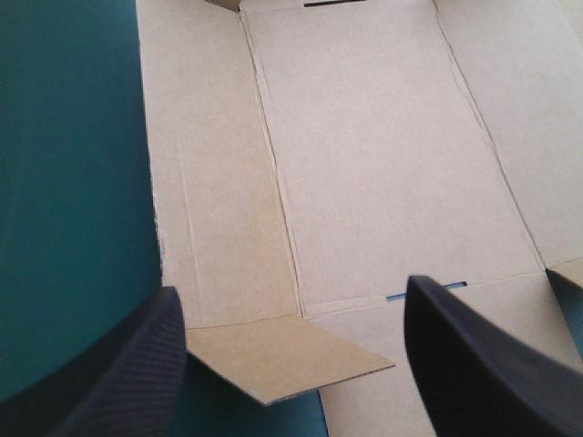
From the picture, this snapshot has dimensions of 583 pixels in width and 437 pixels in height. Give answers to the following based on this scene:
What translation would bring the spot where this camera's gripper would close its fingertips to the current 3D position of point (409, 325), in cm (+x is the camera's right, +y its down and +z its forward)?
(2.9, 0.1, -0.5)

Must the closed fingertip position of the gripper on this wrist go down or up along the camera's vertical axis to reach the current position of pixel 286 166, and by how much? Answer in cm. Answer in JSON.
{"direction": "up", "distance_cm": 5.5}

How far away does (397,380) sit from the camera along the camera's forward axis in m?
0.29

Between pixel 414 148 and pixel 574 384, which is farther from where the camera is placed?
pixel 414 148

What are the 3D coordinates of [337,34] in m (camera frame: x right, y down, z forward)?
(0.045, -0.147, 0.410)

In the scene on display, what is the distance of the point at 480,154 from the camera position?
14.32 inches

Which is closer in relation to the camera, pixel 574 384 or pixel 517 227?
pixel 574 384

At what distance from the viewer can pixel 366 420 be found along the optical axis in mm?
284

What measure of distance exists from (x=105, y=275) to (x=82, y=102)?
0.485 ft

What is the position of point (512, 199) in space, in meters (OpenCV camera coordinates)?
(0.172, 0.003, 0.348)

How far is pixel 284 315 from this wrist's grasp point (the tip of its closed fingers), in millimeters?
196

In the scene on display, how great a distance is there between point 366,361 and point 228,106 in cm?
22.6

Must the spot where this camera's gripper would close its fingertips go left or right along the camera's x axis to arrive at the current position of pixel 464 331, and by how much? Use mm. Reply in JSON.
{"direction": "right", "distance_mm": 32}

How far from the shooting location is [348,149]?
1.186 ft

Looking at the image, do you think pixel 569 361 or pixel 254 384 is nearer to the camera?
pixel 254 384

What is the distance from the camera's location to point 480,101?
15.14 inches

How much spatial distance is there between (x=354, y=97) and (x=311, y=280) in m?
0.16

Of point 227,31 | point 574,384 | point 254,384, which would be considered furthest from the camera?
point 227,31

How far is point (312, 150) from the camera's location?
0.36 metres

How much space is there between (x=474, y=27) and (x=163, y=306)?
16.30 inches

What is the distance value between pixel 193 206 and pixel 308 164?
0.10 metres

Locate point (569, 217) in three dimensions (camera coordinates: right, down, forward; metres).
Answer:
(0.213, 0.016, 0.344)

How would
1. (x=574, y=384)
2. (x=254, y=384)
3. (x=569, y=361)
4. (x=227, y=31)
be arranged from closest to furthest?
(x=574, y=384) < (x=254, y=384) < (x=569, y=361) < (x=227, y=31)

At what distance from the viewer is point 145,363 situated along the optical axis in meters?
0.09

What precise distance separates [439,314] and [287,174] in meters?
0.26

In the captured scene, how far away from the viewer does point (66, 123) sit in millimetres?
361

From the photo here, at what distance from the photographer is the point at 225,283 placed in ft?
0.99
